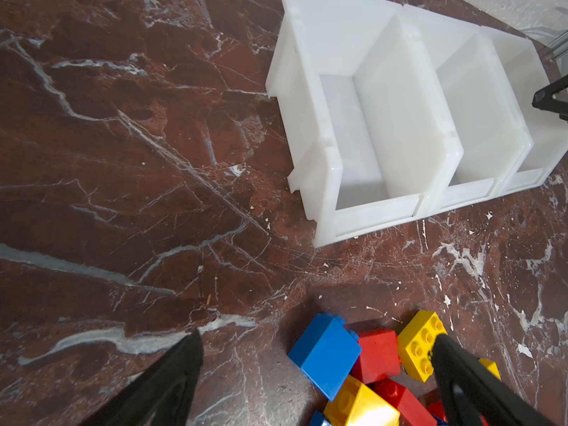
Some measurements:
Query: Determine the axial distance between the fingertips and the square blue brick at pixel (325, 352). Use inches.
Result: Approximately 1.9 in
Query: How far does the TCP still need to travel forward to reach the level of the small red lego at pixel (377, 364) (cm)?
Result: Approximately 6.2 cm
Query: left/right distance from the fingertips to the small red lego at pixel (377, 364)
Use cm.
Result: Right: 5.2 cm
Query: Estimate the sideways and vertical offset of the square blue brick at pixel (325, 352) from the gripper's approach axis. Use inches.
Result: Right: 0.3 in, down: 2.8 in
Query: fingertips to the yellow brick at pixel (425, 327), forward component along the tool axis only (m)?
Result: Approximately 0.089 m
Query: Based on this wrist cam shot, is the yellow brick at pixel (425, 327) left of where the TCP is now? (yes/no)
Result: No
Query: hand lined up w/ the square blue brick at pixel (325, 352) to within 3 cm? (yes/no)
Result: No
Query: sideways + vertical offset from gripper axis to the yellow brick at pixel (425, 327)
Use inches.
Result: Right: 4.0 in, down: 3.9 in
